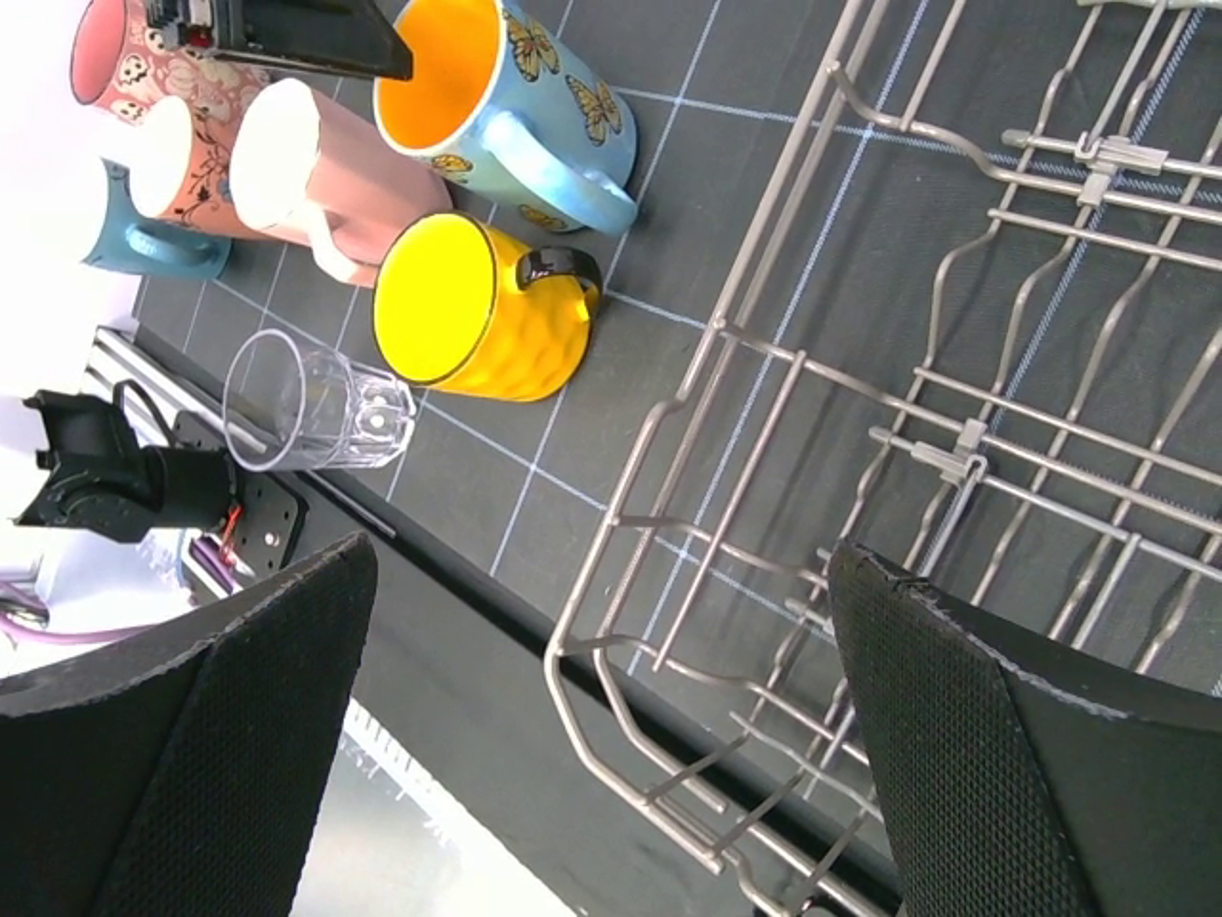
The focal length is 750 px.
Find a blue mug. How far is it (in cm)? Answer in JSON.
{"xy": [503, 109], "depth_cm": 31.8}
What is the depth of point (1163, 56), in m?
0.275
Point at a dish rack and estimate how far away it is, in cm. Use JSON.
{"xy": [1003, 457], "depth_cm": 29.4}
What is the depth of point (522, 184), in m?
0.354
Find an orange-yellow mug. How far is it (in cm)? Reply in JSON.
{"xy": [482, 314], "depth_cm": 34.7}
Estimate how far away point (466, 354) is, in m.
0.351
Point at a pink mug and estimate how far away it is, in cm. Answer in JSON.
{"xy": [316, 180], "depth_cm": 38.8}
